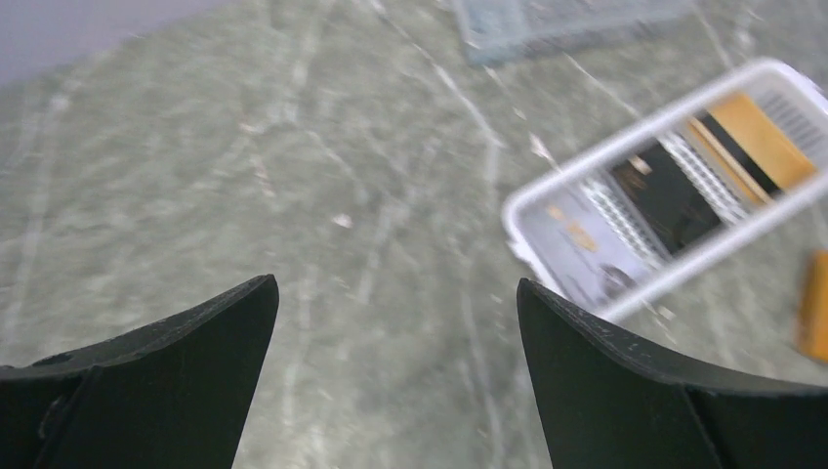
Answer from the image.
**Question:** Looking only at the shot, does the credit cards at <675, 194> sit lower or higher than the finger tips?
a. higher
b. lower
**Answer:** a. higher

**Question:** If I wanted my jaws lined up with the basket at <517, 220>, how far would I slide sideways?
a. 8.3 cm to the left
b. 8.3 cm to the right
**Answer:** b. 8.3 cm to the right

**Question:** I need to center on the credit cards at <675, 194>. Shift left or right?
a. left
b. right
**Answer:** b. right

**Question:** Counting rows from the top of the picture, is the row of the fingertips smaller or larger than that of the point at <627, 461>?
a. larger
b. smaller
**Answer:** b. smaller

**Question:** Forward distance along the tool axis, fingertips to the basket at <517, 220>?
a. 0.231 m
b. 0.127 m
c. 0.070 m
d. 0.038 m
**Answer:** b. 0.127 m

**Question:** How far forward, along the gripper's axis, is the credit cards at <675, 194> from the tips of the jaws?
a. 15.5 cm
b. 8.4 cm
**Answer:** a. 15.5 cm

